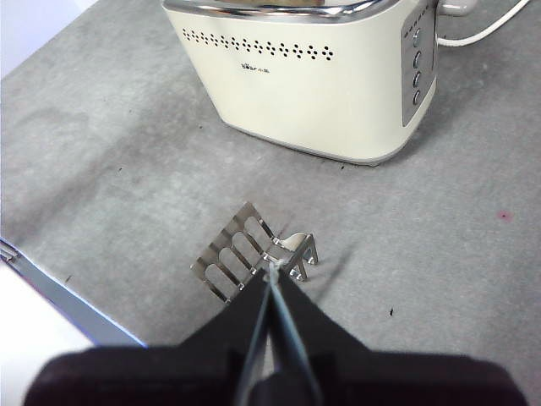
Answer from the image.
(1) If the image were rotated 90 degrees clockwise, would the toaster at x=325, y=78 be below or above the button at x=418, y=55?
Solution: above
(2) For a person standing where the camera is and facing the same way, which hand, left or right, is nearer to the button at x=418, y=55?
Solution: right
